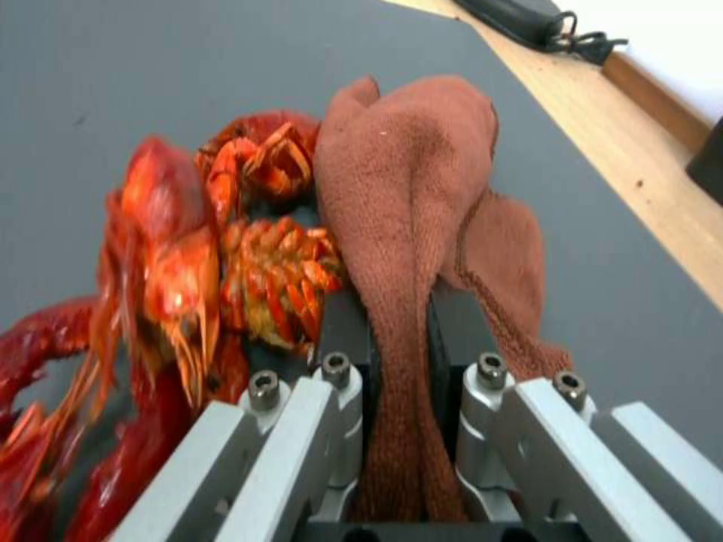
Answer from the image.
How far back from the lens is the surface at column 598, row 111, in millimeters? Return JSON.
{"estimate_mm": 377}
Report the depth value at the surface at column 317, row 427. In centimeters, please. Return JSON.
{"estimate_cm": 7.3}
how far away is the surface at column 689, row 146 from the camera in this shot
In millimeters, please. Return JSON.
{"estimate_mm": 393}
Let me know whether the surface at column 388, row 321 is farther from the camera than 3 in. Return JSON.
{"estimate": true}
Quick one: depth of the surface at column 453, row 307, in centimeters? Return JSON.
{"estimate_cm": 10.8}
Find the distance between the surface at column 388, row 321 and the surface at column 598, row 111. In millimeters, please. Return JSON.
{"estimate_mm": 384}
